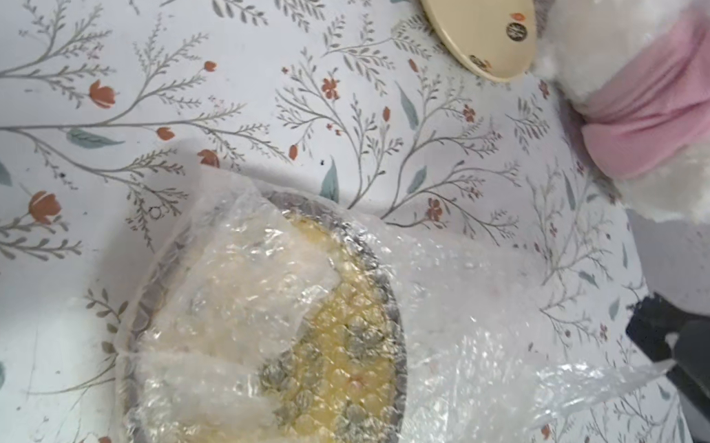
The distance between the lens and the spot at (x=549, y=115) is 436 millimetres.
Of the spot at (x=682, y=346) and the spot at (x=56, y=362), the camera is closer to the spot at (x=56, y=362).
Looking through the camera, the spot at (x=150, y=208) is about 188 millimetres away.
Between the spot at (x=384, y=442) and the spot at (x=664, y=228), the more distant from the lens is the spot at (x=664, y=228).
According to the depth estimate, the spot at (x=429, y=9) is 327 millimetres from the camera.
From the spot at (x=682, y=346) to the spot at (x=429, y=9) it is 228 millimetres.
